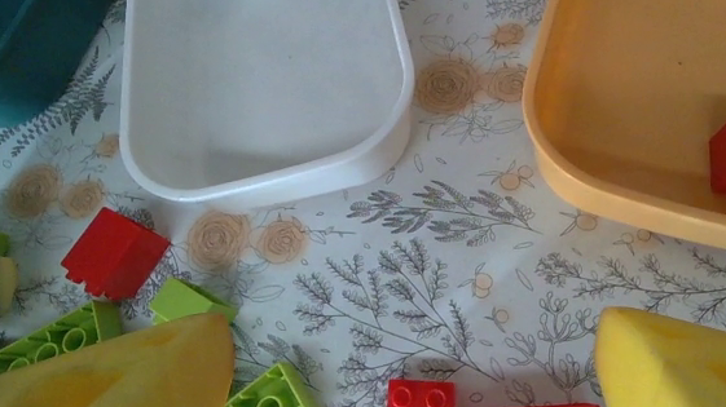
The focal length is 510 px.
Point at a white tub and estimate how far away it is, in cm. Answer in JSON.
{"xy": [267, 76], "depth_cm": 35.2}
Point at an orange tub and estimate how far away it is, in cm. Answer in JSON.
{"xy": [681, 18], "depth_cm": 32.4}
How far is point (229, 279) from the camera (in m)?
0.296
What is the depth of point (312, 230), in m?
0.301
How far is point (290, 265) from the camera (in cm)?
29.4
